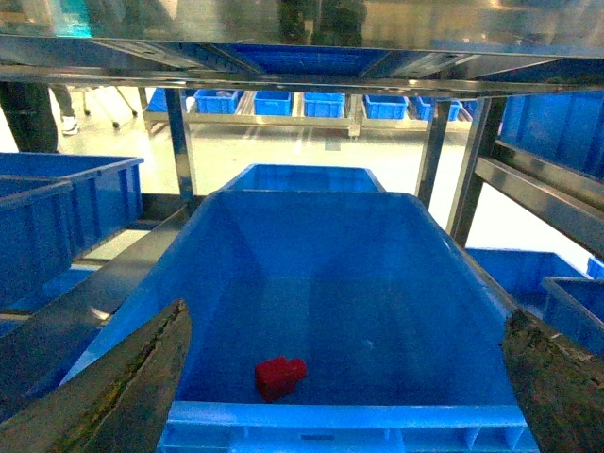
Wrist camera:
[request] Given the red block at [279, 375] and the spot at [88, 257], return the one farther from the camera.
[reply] The spot at [88, 257].
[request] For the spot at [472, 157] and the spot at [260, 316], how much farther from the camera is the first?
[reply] 0.361 m.
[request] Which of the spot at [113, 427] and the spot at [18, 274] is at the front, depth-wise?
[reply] The spot at [113, 427].
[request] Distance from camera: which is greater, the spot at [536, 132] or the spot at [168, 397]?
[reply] The spot at [536, 132].
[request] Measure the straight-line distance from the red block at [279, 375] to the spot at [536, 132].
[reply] 0.770 m.
